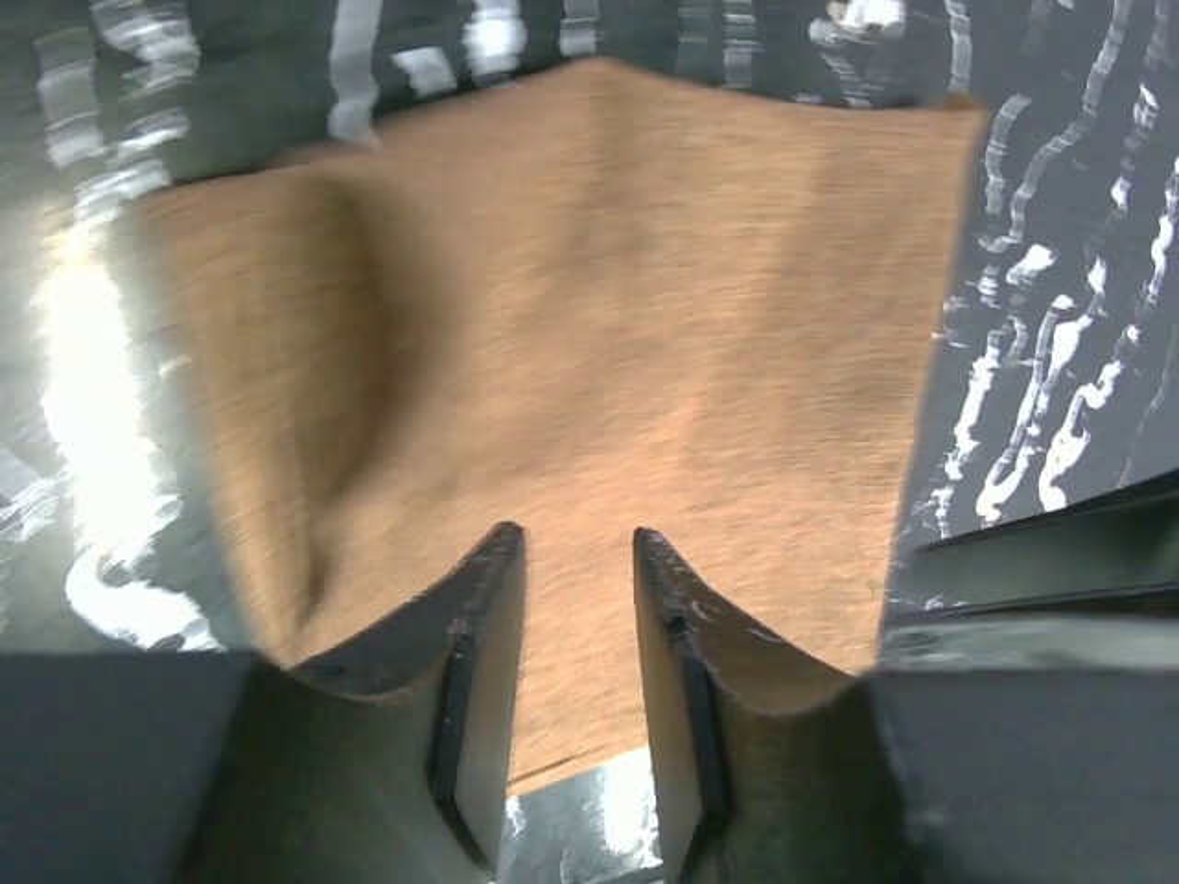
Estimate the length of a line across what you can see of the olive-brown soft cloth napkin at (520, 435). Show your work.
True size ≈ 26.2 cm
Edge pixels: (220, 521), (935, 317)
Size in the image = √((935 - 220)² + (521 - 317)²) = 744 px
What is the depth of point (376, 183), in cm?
18.5
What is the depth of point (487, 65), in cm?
18.7
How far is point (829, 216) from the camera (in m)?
0.24
